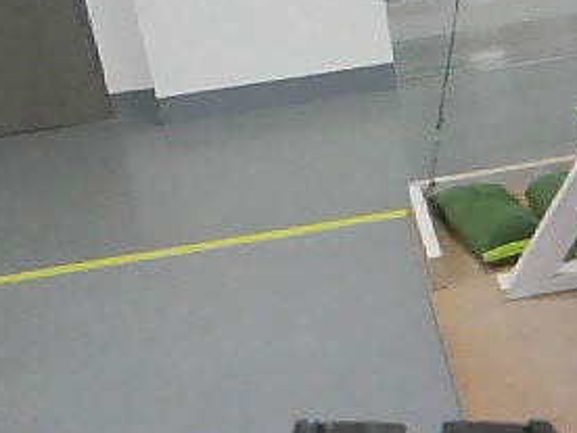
The camera is separated from pixel (x=24, y=321) by 2.70 metres.
Of the pair pixel (x=178, y=157) and pixel (x=429, y=383), the one farther out is pixel (x=178, y=157).
Between pixel (x=402, y=275) and pixel (x=93, y=178), the one more in the foreground is pixel (x=402, y=275).
The distance from the camera to pixel (x=174, y=65) is 4.26 metres.
From the viewpoint of this photo, pixel (x=471, y=214) is 2.53 metres away.
